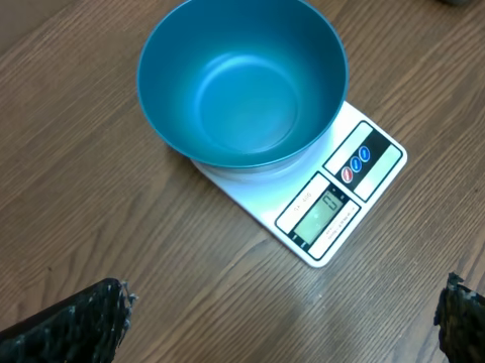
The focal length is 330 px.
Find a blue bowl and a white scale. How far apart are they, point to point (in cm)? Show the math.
Blue bowl: pixel (243, 72), depth ≈ 32.5 cm
White scale: pixel (310, 195), depth ≈ 31.3 cm
Gap in the image plane ≈ 13.8 cm
Depth gap = 32.5 − 31.3 = 1.2 cm
Straight-line distance = √(gap in the image plane² + depth gap²) = √(13.8² + 1.2²) = 13.9 cm
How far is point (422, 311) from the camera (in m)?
0.303
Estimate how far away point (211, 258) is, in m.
0.315
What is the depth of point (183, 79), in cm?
30.8
